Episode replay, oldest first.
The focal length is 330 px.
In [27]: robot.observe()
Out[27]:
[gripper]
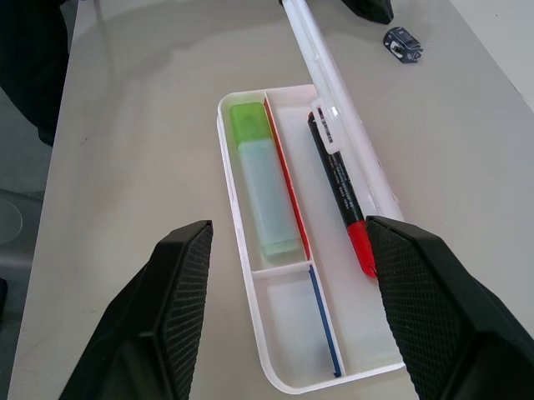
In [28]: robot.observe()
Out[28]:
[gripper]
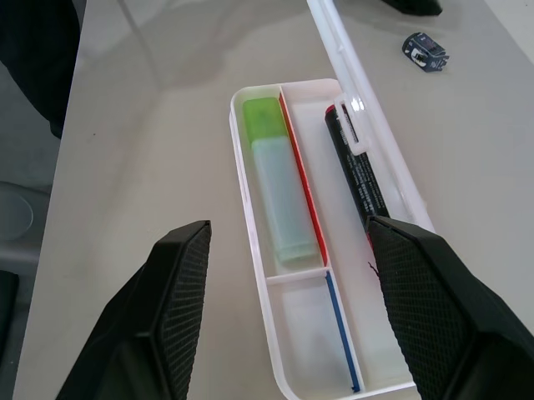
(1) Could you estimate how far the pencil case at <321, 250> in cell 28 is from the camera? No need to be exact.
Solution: 21cm or so.
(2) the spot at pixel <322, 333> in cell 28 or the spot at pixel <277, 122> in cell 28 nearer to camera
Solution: That's the spot at pixel <322, 333> in cell 28.
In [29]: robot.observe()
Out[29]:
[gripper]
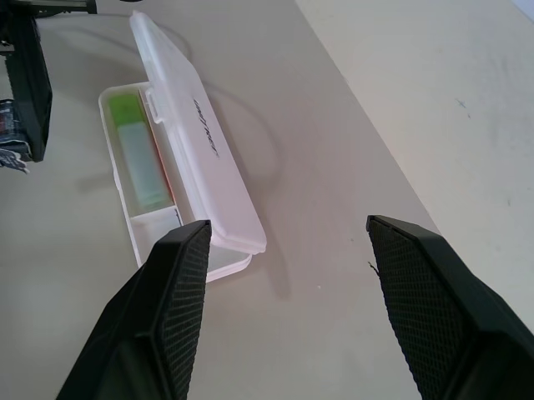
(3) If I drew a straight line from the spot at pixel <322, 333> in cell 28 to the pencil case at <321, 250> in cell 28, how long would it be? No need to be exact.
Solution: Looks like 5cm.
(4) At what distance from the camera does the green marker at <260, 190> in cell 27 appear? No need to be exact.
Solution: Depth: 23cm.
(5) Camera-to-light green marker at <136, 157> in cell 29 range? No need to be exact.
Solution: Around 29cm.
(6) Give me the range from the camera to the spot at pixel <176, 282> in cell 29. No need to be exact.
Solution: That's 7cm.
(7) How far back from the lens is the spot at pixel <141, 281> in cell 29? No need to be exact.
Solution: 7cm.
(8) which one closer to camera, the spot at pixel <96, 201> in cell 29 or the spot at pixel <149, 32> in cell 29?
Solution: The spot at pixel <149, 32> in cell 29, it seems.
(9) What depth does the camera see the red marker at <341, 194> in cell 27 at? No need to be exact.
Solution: About 23cm from the camera.
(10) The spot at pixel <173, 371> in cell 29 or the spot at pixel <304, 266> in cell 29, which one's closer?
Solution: The nearer one is the spot at pixel <173, 371> in cell 29.
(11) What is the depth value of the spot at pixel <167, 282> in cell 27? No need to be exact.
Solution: That's 7cm.
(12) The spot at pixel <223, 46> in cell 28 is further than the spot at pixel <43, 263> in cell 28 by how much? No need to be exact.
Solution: About 10cm further away.
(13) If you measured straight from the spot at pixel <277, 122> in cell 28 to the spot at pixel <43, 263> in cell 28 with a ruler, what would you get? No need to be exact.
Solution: Best guess: 18cm.
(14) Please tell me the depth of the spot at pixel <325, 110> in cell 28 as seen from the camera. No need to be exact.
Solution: Around 26cm.
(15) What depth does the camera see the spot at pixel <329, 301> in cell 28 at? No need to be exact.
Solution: About 20cm from the camera.
